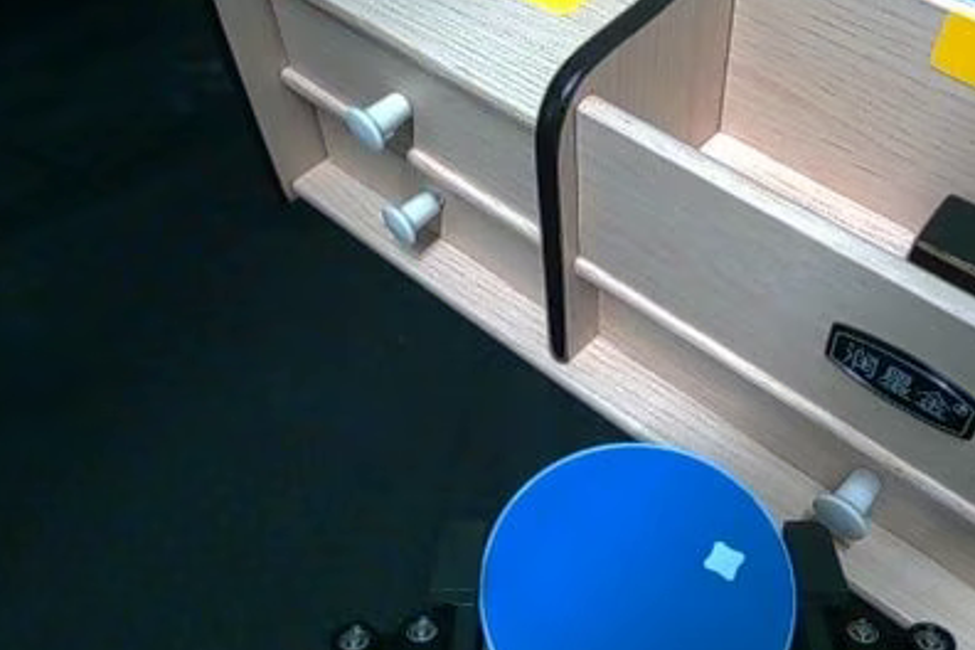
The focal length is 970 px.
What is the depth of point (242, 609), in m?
0.214
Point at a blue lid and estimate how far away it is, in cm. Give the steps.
Pixel: (636, 572)
Opposite edges: (483, 597), (794, 597)
Size in pixels = 794 - 483 = 311 px
True size ≈ 4.7 cm
Depth = focal length · true size / size in pixels = 970 · 4.7 / 311 = 14.7 cm
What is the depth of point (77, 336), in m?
0.266
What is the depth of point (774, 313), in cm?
18.8
